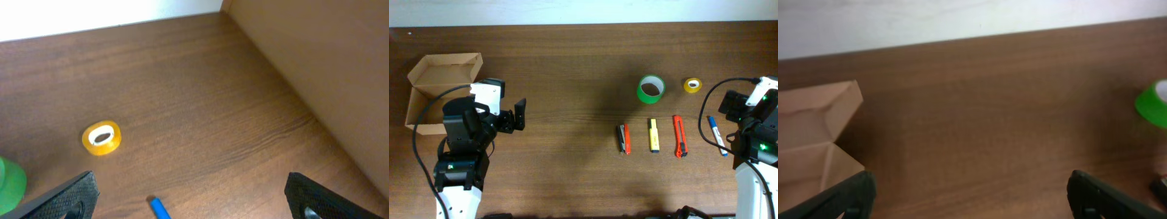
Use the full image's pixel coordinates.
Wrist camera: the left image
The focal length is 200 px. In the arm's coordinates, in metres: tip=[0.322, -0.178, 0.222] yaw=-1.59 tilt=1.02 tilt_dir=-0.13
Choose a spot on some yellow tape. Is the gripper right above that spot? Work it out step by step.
Yellow tape: pixel (102, 137)
Going straight down, the gripper lands at: (165, 218)
Error right in the picture ≈ -0.117 m
Error up in the picture ≈ 0.120 m
Picture right, in the arm's axes = (cos(yaw), sin(yaw)) = (cos(-1.59), sin(-1.59)) = (-0.019, -1.000)
Picture up, in the arm's axes = (-sin(yaw), cos(yaw)) = (1.000, -0.019)
Move = error right · picture right + error up · picture up = -0.117 · (-0.019, -1.000) + 0.120 · (1.000, -0.019) = (0.122, 0.115) m
New position = tip + move = (0.322, -0.178) + (0.122, 0.115) = (0.444, -0.063) m
Distance to move = √(0.122² + 0.115²) = 0.168 m
Lined up (within 0.02 m)? 0.168 ≥ 0.02, so no
